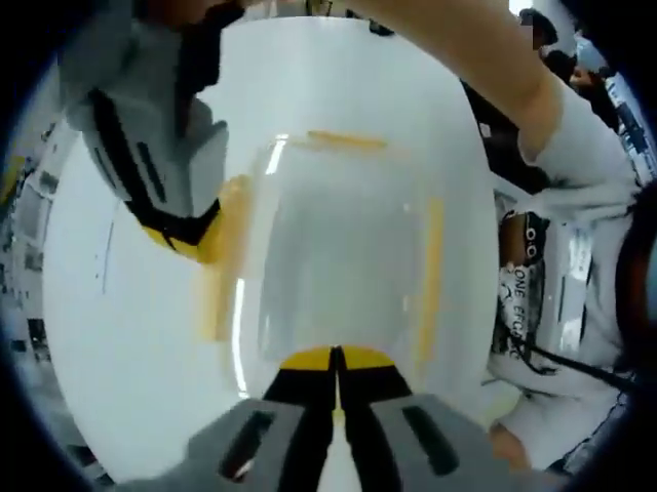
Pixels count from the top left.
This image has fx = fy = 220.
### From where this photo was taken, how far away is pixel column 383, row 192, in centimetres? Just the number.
22.3

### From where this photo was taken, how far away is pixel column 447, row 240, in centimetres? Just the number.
21.6

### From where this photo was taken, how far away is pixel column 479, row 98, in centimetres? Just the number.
58.8

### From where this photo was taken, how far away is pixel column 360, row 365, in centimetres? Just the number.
8.0

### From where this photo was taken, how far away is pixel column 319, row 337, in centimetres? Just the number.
19.4

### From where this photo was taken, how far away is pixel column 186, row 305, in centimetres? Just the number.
19.4

